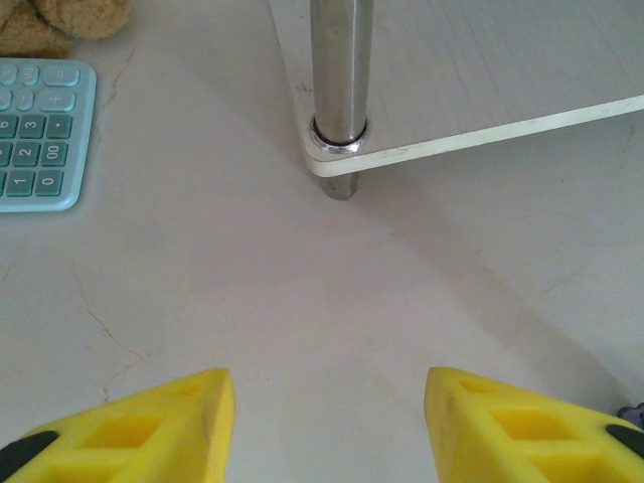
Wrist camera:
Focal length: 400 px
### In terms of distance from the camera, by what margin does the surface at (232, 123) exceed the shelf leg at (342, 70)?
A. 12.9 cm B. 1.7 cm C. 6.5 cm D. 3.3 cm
A

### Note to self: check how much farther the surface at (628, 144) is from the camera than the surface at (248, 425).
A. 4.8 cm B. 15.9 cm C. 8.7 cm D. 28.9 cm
A

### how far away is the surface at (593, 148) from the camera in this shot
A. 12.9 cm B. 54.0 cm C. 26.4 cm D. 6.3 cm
C

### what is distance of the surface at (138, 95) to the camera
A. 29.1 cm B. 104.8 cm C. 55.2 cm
A

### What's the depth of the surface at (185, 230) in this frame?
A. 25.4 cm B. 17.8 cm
A

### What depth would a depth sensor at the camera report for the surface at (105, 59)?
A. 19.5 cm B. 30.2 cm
B

